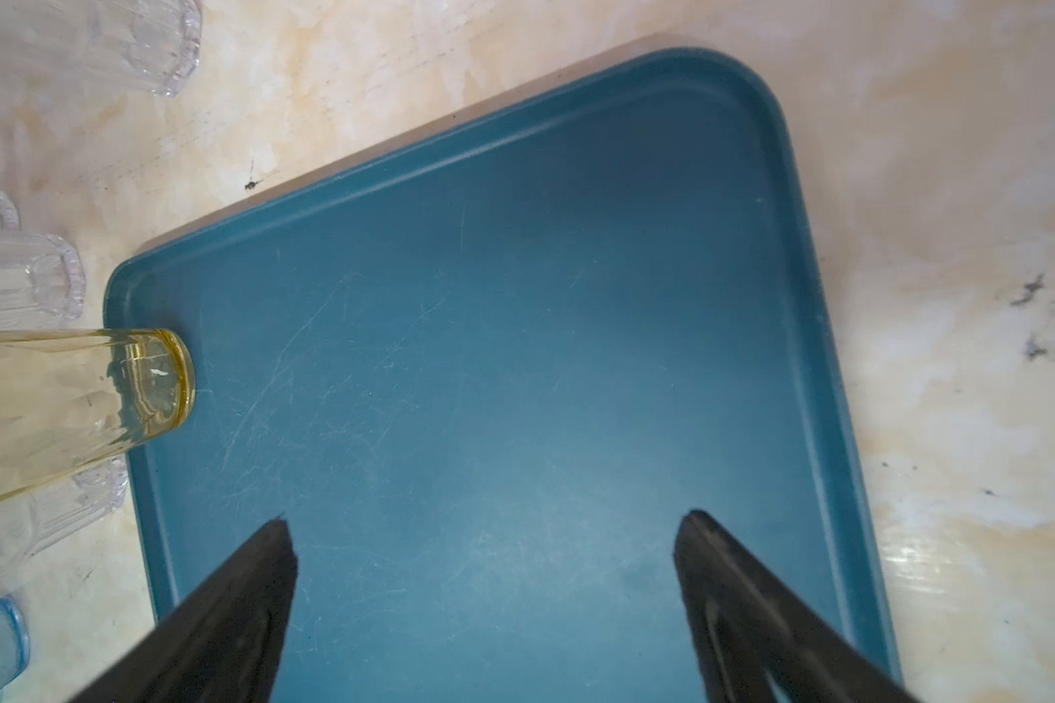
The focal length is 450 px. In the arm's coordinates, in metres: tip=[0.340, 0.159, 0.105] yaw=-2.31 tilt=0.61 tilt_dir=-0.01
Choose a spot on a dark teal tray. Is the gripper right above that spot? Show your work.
Dark teal tray: pixel (510, 340)
Where the gripper would land: (588, 421)
Error right in the image ≈ -0.033 m
Error up in the image ≈ 0.029 m
Image right, in the arm's axes = (cos(yaw), sin(yaw)) = (cos(-2.31), sin(-2.31)) = (-0.674, -0.739)
Image up, in the arm's axes = (-sin(yaw), cos(yaw)) = (0.739, -0.674)
Move = error right × image right + error up × image up = -0.033 × (-0.674, -0.739) + 0.029 × (0.739, -0.674) = (0.044, 0.005) m
Target = tip + move = (0.340, 0.159) + (0.044, 0.005) = (0.384, 0.164) m
Length of the move = √(0.044² + 0.005²) = 0.044 m
Lined up (within 0.02 m)? 0.044 ≥ 0.02, so no
